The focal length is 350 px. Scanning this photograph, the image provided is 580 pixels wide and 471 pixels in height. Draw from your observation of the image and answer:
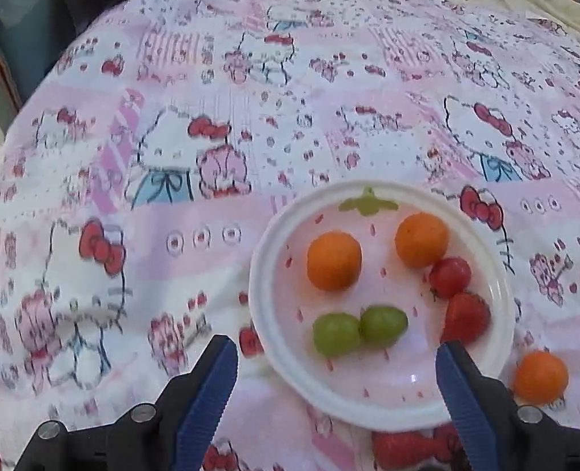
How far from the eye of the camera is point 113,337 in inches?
8.82

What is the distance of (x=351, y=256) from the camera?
235mm

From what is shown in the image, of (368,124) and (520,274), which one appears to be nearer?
(520,274)

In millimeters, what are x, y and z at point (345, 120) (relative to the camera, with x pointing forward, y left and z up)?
(348, -55, 120)

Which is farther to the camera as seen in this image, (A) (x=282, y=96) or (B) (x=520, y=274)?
(A) (x=282, y=96)

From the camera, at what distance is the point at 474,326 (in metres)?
0.219

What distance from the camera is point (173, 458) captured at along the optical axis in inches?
2.39

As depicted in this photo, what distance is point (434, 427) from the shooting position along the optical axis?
0.196 meters

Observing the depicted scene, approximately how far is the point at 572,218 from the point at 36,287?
1.618 ft

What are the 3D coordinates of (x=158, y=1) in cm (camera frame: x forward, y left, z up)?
(42.3, 21.3, 35.5)

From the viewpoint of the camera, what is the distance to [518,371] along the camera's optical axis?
0.668 feet

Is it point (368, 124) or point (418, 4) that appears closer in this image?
point (368, 124)

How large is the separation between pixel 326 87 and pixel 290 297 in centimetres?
25.7

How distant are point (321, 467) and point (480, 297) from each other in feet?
0.531

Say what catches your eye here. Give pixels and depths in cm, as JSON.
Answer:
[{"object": "loose orange", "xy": [541, 376], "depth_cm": 18.4}, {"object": "pink cat-print blanket", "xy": [115, 252], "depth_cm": 23.8}, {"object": "white plate", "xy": [276, 319], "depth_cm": 22.6}]

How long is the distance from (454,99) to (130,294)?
406 millimetres

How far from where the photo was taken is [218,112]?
341mm

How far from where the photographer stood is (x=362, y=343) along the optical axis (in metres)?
0.224
